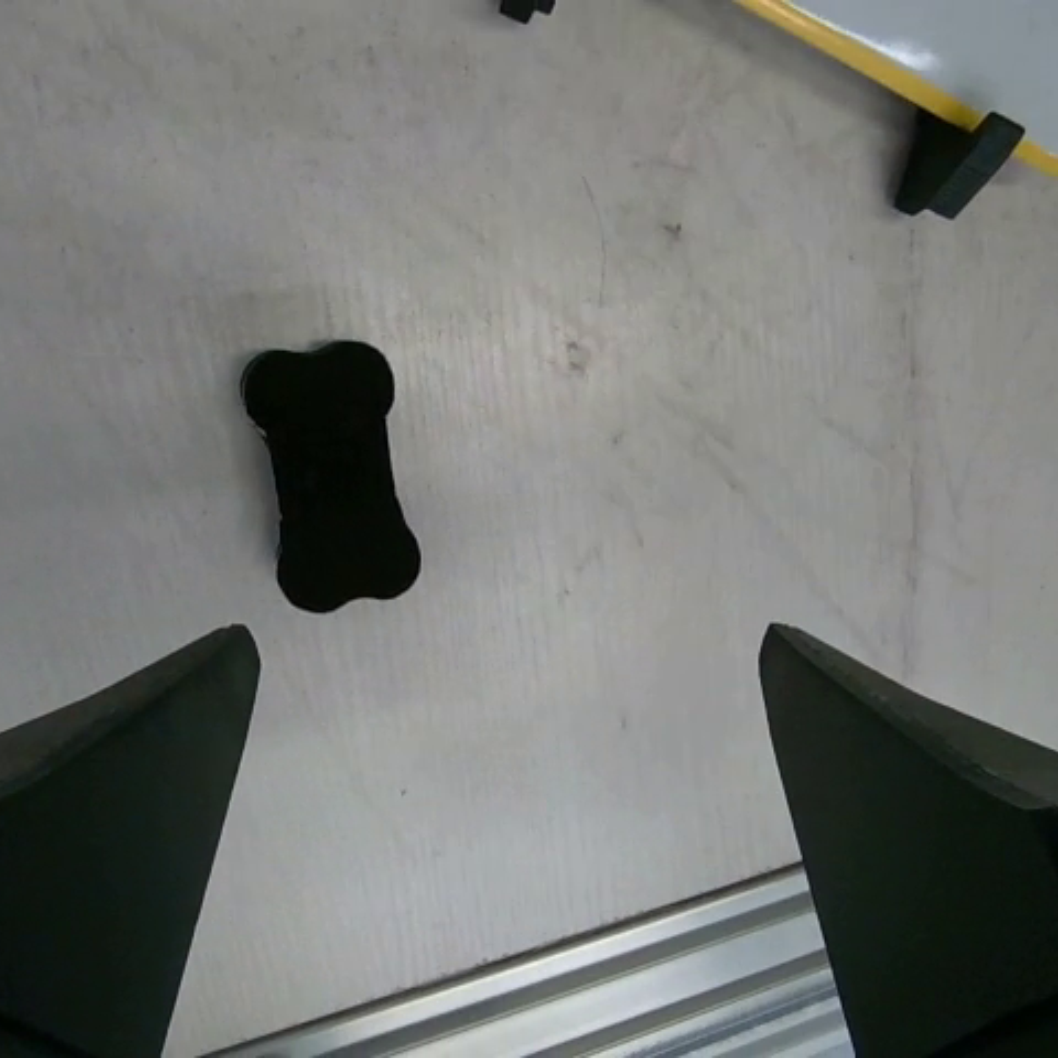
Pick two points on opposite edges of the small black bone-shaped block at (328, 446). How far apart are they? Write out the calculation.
Real size ~ 6.8 cm
Edges: (310, 349), (358, 597)
Apparent size = sqrt((358 - 310)**2 + (597 - 349)**2) = 253 px
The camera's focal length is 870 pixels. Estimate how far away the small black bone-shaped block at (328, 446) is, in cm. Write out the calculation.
Distance from the camera = focal length * real size / apparent size = 870 * 6.8 / 253 = 23.4 cm
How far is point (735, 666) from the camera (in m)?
0.310
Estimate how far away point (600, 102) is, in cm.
25.2
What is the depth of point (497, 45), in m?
0.239
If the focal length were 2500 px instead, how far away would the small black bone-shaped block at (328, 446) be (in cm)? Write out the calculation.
Distance from the camera = focal length * real size / apparent size = 2500 * 6.8 / 253 = 67.2 cm
